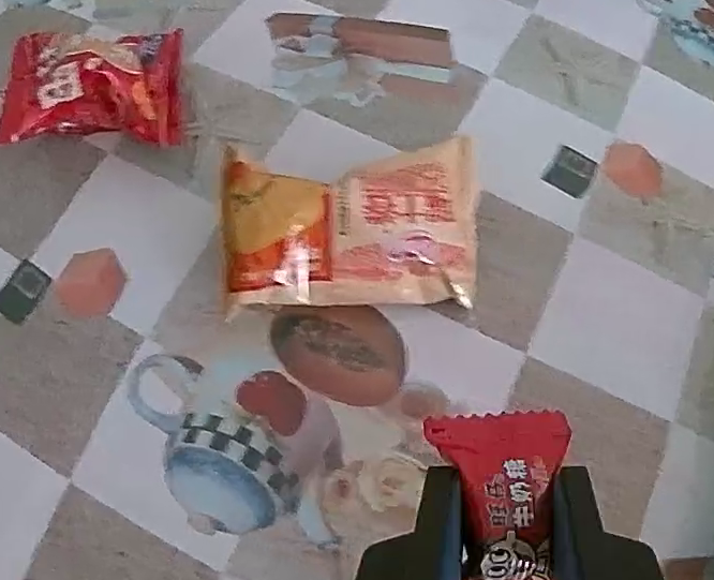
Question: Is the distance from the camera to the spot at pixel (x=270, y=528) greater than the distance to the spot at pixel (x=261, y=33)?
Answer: No

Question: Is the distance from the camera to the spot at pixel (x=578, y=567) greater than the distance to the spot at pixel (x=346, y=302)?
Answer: No

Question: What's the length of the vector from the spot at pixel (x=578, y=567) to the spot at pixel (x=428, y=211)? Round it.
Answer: 16 centimetres or so.

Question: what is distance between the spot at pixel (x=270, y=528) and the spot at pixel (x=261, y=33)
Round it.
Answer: Around 23 centimetres, point to point.

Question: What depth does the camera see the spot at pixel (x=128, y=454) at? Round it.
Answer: The depth is 22 centimetres.

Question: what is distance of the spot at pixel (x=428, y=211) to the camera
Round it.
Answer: Roughly 23 centimetres from the viewpoint.

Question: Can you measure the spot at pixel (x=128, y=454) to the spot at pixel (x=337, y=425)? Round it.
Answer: That's roughly 8 centimetres.

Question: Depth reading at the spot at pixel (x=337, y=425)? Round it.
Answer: The depth is 23 centimetres.

